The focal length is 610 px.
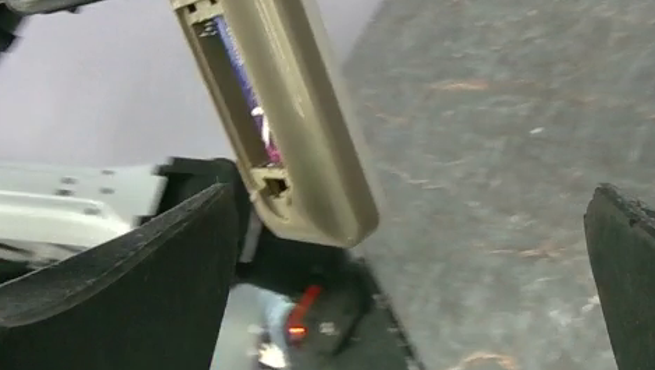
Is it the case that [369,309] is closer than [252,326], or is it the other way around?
[369,309]

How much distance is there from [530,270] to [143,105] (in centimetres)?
56.0

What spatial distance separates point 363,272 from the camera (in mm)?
487

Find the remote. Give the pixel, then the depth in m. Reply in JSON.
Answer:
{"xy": [275, 69], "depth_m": 0.154}

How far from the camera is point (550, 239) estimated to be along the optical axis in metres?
0.326

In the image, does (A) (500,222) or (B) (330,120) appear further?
(A) (500,222)

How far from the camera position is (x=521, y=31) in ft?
1.388

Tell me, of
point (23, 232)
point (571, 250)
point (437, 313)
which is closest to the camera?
point (571, 250)

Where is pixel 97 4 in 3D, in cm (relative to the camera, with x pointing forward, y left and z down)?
(69.7, 25.3, -20.2)

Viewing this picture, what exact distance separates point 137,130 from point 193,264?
2.240 ft

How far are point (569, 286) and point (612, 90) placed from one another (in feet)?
0.378

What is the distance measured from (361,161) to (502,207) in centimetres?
23.0

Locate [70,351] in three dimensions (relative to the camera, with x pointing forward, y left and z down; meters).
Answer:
(0.085, 0.032, 0.021)

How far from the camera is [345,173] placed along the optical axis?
16.3cm

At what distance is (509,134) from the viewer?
15.43 inches

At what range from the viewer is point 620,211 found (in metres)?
0.117

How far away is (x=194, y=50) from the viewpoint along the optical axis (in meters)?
0.174

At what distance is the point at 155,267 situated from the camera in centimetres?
10.9

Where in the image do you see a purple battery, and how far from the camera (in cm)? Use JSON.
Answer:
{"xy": [259, 115], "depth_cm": 17.0}
